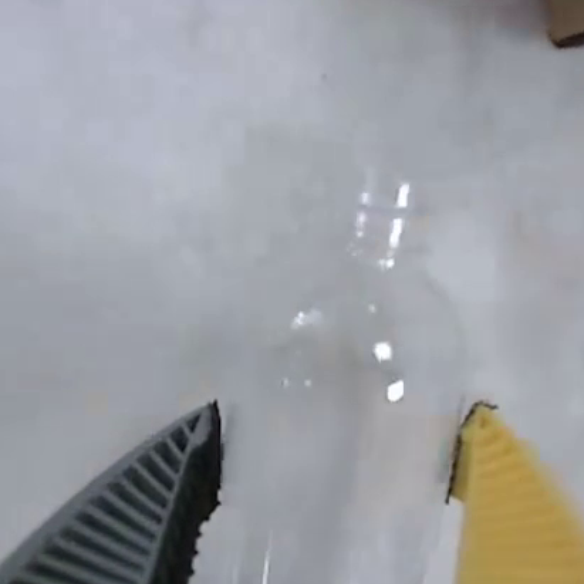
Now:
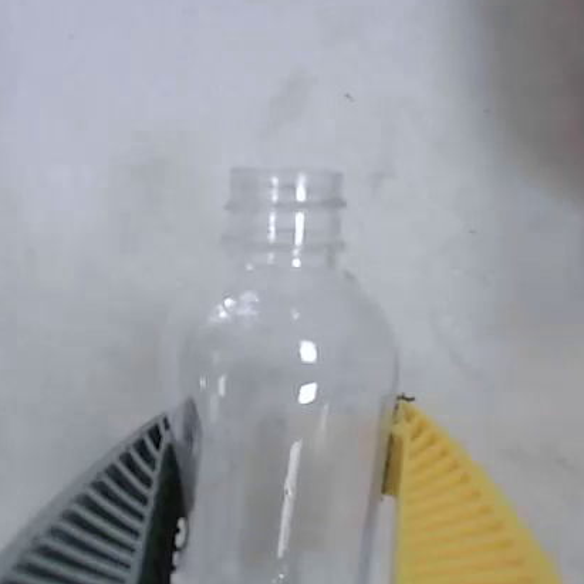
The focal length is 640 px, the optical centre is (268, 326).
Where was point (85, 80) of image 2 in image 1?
out of view
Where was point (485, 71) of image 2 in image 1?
out of view
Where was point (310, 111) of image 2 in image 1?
out of view
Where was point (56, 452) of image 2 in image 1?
out of view
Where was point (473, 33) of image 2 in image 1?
out of view
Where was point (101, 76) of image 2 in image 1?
out of view
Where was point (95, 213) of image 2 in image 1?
out of view
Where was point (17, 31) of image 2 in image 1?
out of view
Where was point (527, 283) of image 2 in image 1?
[388, 135]
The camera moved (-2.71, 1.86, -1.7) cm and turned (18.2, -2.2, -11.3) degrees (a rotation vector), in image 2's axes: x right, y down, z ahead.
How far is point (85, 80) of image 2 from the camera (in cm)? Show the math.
In image 1: out of view, so can't triangulate
Depth by eye: about 15.5 cm
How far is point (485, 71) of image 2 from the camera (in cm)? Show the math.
In image 1: out of view, so can't triangulate
Depth by eye: about 14.6 cm
